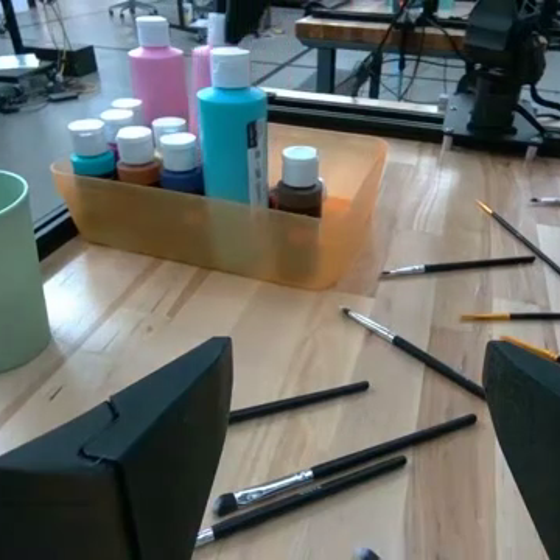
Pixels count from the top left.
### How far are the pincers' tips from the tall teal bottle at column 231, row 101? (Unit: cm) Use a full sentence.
Right now, the tall teal bottle at column 231, row 101 is 27.5 centimeters from the gripper tips.

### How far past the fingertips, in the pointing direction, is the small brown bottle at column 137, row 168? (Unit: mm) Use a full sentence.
Along where the gripper points, the separation between its tips and the small brown bottle at column 137, row 168 is 297 millimeters.

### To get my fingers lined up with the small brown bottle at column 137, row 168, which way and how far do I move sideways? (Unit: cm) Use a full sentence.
To line the gripper up with the small brown bottle at column 137, row 168, it needs to move 14.8 centimeters to the left.

